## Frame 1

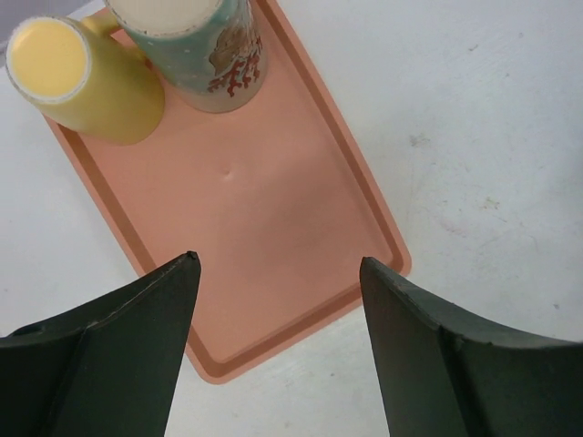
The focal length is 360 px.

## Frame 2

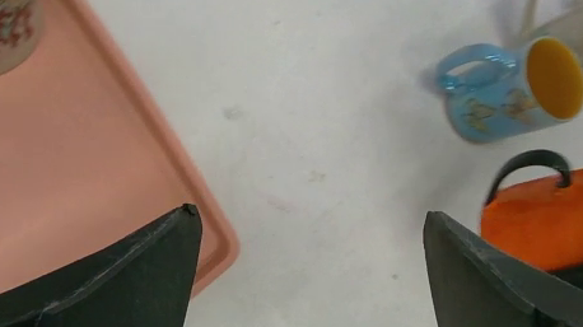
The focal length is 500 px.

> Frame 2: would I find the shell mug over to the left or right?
Right.
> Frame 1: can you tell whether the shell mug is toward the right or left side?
Left.
